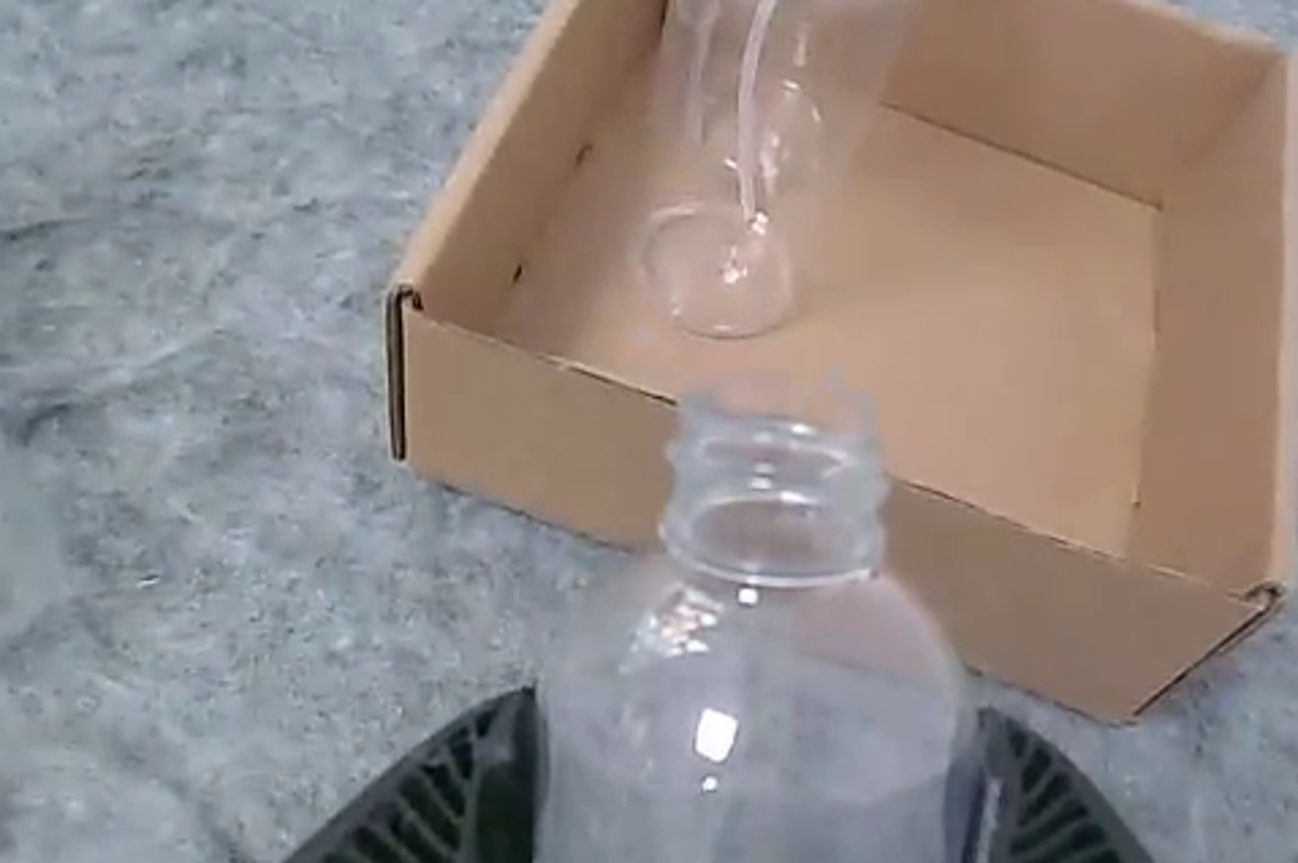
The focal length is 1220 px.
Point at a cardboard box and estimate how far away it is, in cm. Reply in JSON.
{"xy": [1060, 286], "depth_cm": 30.5}
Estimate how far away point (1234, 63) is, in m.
0.288
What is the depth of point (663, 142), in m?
0.302
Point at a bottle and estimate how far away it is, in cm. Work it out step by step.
Location: (750, 815)
Edges: (543, 775), (966, 792)
Size in pixels = sqrt((966 - 543)^2 + (792 - 775)^2) = 423 px
Physical size: about 4.4 cm
Distance from the camera = focal length * physical size / size in pixels = 1220 * 4.4 / 423 = 12.7 cm
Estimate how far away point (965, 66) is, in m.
0.307
